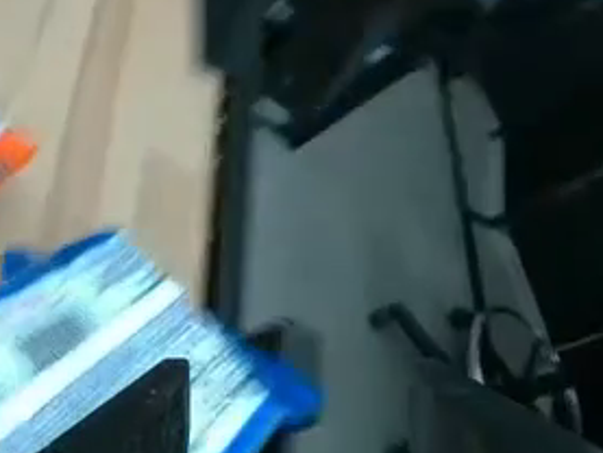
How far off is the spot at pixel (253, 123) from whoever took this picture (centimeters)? It's 48.5 cm away.
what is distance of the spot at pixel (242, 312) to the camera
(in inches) It's 15.3 in away.
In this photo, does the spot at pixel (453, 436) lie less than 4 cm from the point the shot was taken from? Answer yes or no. no
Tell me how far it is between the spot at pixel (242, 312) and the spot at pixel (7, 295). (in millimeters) Straight line: 170 mm.
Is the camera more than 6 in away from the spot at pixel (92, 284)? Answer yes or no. yes
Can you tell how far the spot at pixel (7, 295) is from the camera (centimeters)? I'd say 23.6 cm.
